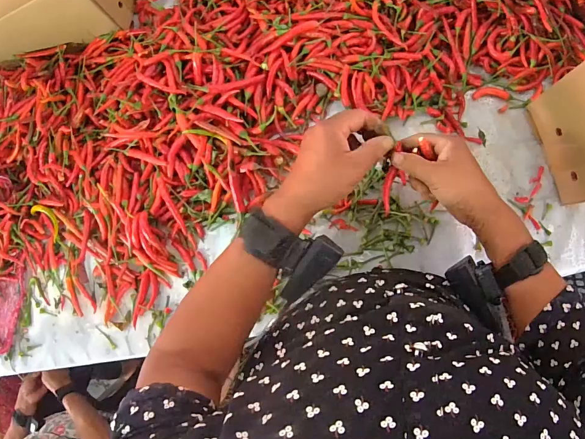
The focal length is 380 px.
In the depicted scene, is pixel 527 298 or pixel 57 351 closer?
pixel 527 298

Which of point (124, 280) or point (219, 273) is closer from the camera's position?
point (219, 273)

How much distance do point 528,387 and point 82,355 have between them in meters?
0.576

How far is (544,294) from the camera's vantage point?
0.281 meters

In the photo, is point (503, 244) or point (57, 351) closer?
point (503, 244)

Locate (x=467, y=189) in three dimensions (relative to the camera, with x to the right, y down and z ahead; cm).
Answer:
(16.5, -3.4, 33.3)

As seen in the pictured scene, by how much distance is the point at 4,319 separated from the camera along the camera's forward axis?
20.29 inches

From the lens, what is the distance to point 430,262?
448mm

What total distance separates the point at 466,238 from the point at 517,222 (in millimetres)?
135

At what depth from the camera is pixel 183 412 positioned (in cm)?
22.2

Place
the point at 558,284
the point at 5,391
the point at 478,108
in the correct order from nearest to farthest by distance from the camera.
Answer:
the point at 558,284, the point at 478,108, the point at 5,391

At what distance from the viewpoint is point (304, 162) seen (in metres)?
0.344

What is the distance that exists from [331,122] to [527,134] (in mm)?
328

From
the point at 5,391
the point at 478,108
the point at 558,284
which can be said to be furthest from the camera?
the point at 5,391

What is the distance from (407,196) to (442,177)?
4.66 inches

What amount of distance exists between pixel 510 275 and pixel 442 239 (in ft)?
0.473

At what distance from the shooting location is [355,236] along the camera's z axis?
46.3 centimetres

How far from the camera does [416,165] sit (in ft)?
1.170

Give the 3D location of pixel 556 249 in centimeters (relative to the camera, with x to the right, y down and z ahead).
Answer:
(37.4, 2.6, 44.1)

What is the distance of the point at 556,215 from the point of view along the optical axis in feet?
1.452

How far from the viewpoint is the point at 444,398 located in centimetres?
17.5

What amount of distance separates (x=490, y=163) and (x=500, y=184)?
3.2 centimetres

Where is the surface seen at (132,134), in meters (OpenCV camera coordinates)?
(-0.214, -0.122, 0.473)
